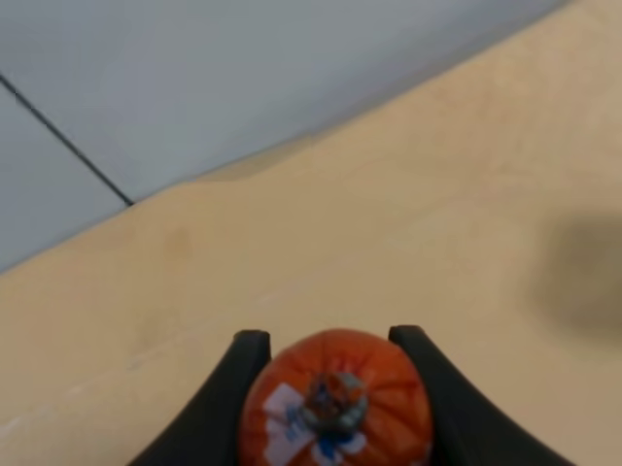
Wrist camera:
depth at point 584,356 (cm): 28.7
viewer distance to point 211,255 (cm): 37.1
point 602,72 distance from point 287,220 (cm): 20.9
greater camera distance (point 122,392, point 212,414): point 122,392
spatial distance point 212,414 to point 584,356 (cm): 24.9
